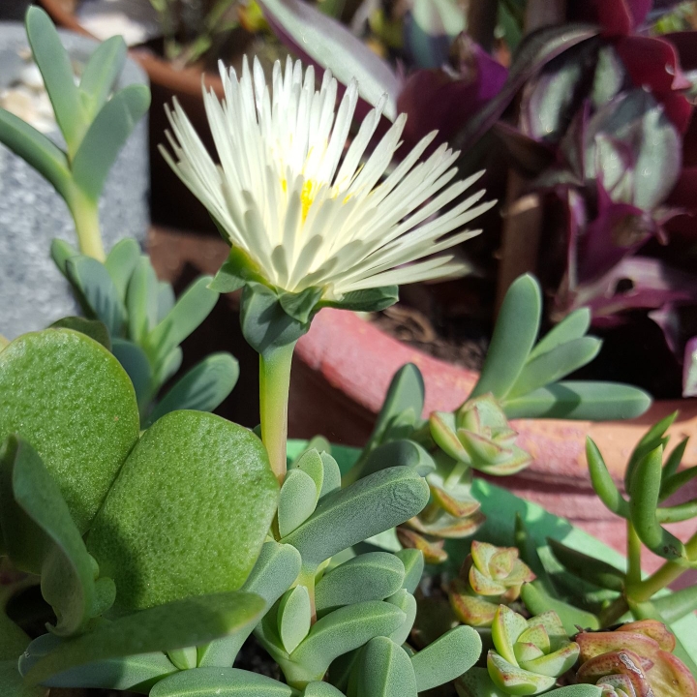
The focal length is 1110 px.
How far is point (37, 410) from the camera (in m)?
0.15
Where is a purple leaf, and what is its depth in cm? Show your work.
Pixel: (522, 73)
Endpoints: (454, 146), (572, 24)
Size in pixels = sqrt((572 - 454)^2 + (146 - 24)^2) = 170 px
True size ≈ 4.2 cm
Distance from the camera = focal length * true size / size in pixels = 1110 * 4.2 / 170 = 27.4 cm
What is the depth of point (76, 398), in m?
0.15
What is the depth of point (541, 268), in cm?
32.1
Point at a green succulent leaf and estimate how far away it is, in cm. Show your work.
Pixel: (153, 631)
Endpoints: (27, 672), (261, 600)
Size in pixels = sqrt((261 - 27)^2 + (672 - 600)^2) = 245 px
True size ≈ 2.8 cm
Distance from the camera = focal length * true size / size in pixels = 1110 * 2.8 / 245 = 12.7 cm
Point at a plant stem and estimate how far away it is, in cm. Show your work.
Pixel: (275, 405)
Endpoints: (276, 348), (279, 482)
Size in pixels = sqrt((279 - 276)^2 + (482 - 348)^2) = 134 px
True size ≈ 1.9 cm
Distance from the camera = focal length * true size / size in pixels = 1110 * 1.9 / 134 = 15.7 cm
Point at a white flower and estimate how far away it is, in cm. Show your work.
Pixel: (320, 187)
Endpoints: (169, 111), (463, 268)
Size in pixels = sqrt((463 - 169)^2 + (268 - 111)^2) = 333 px
True size ≈ 4.5 cm
Distance from the camera = focal length * true size / size in pixels = 1110 * 4.5 / 333 = 15.0 cm
